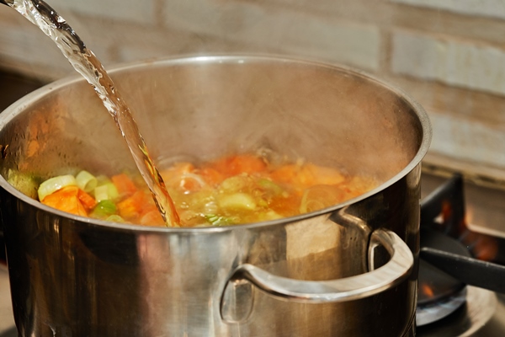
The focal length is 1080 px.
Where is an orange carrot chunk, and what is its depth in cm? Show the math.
Position in the image: (66, 200)
Opposite edges: (46, 195), (83, 206)
Size in pixels = sqrt((83 - 46)^2 + (206 - 195)^2) = 39 px
Physical size: about 2.1 cm
Depth = focal length * physical size / size in pixels = 1080 * 2.1 / 39 = 58.2 cm
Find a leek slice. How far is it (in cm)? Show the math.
Position in the image: (55, 184)
Opposite edges: (37, 193), (74, 177)
Size in pixels = sqrt((74 - 37)^2 + (193 - 177)^2) = 40 px
Physical size: about 2.3 cm
Depth = focal length * physical size / size in pixels = 1080 * 2.3 / 40 = 62.1 cm
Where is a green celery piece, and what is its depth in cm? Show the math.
Position in the image: (24, 183)
Opposite edges: (7, 173), (37, 189)
Size in pixels = sqrt((37 - 7)^2 + (189 - 173)^2) = 34 px
Physical size: about 1.8 cm
Depth = focal length * physical size / size in pixels = 1080 * 1.8 / 34 = 57.2 cm
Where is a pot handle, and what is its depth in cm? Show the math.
Position in the image: (326, 286)
Opposite edges: (223, 298), (413, 263)
Size in pixels = sqrt((413 - 223)^2 + (298 - 263)^2) = 193 px
Physical size: about 8.2 cm
Depth = focal length * physical size / size in pixels = 1080 * 8.2 / 193 = 45.9 cm
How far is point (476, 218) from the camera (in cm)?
69.0
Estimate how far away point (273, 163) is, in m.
0.685
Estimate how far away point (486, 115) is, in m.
0.727
